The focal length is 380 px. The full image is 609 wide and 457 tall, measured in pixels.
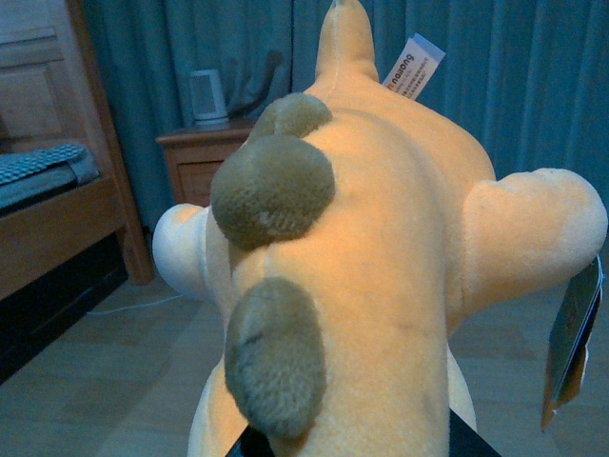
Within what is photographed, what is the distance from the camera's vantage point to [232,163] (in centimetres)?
7.2

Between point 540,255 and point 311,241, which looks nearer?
point 311,241

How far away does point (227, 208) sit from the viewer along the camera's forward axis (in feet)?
0.221

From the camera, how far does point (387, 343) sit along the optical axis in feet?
0.218

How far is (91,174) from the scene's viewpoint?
1.161 meters

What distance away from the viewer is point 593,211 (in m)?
0.122

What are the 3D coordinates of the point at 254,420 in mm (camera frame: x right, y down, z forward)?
(-8, 29, 58)

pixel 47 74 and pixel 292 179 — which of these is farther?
pixel 47 74

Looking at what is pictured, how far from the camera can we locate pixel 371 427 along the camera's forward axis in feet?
0.198

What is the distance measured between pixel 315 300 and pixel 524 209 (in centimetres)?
9.1

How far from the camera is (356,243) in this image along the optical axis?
0.072 meters

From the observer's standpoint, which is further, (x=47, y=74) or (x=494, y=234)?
(x=47, y=74)

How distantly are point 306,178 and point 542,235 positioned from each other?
0.298 feet

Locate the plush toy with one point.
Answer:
(381, 268)

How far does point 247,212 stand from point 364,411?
0.038 meters

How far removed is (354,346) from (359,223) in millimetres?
23

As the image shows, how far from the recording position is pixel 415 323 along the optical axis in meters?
0.072

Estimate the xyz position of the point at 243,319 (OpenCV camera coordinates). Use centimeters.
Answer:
(-1.0, 1.4, 6.3)
